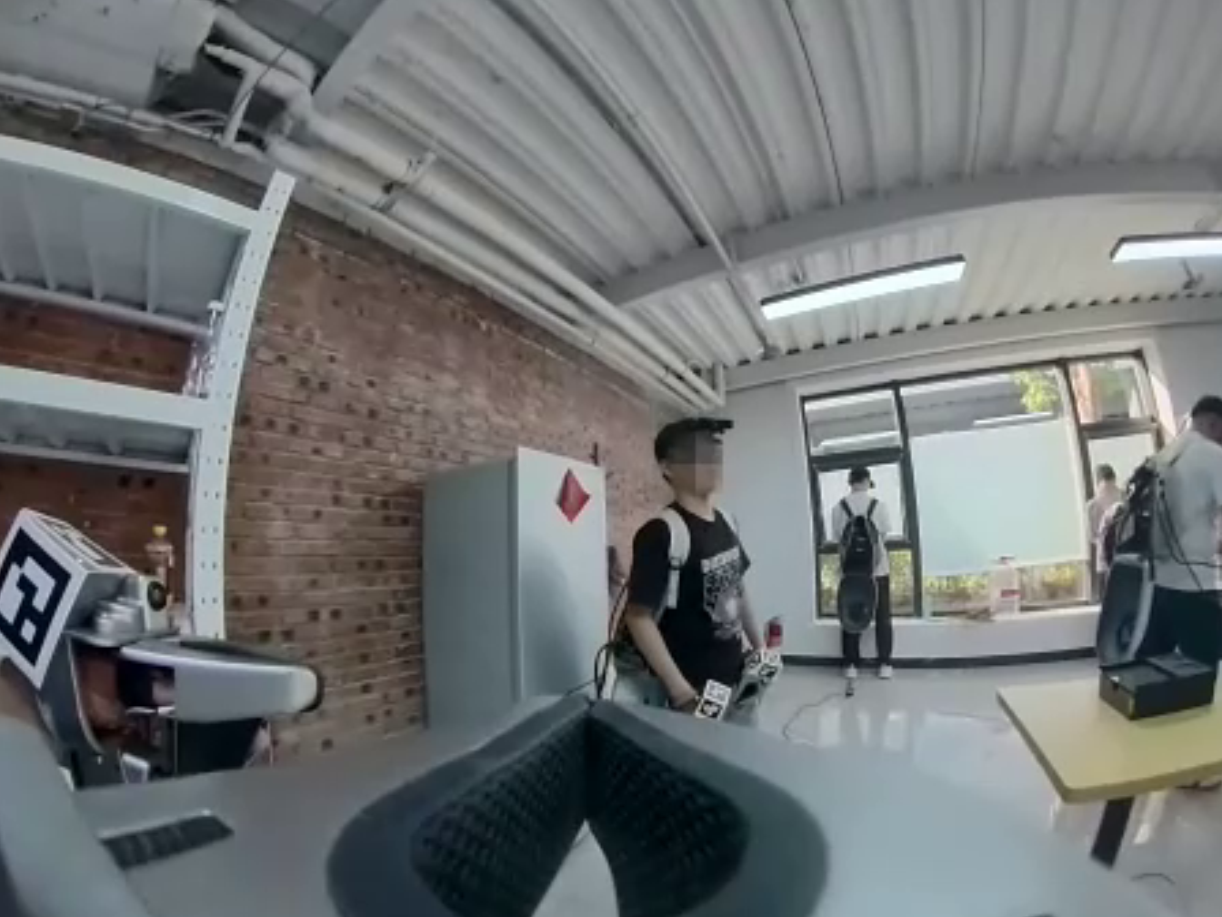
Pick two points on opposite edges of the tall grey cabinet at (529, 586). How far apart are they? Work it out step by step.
True span ≈ 68.5 cm
Edge pixels: (424, 586), (606, 586)
Span in pixels = 606 − 424 = 182 px
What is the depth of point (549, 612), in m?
1.298
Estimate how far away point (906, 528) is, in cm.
305.8
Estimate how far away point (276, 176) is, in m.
0.591
